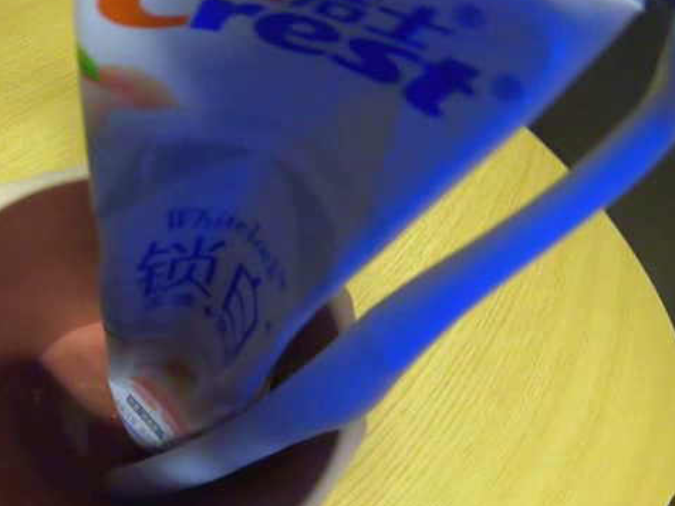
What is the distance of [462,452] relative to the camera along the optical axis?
7.84 inches

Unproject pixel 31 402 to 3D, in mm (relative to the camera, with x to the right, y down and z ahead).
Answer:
(-92, 54, 111)

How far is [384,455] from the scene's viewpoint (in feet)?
0.594

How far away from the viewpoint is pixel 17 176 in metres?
0.172

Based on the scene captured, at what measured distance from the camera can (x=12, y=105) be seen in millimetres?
191

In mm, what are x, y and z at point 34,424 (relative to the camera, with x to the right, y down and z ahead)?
(-89, 61, 108)

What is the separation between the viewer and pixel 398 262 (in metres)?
0.236

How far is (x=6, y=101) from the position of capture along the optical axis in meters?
0.191

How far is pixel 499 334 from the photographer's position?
242 millimetres

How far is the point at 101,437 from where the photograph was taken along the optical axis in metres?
0.120

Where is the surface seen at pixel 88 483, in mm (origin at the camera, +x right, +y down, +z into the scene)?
(-69, 81, 107)

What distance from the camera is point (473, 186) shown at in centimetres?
29.4
